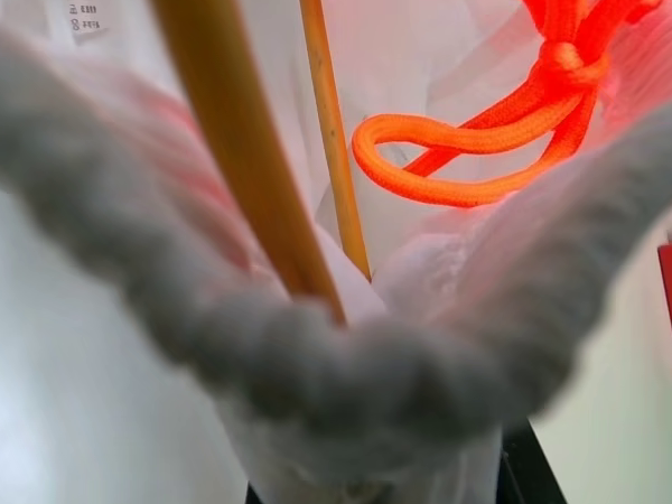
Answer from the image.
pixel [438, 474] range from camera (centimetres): 6
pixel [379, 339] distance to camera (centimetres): 7
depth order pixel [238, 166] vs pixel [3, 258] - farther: pixel [3, 258]
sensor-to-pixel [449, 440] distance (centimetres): 6
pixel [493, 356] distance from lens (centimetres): 7
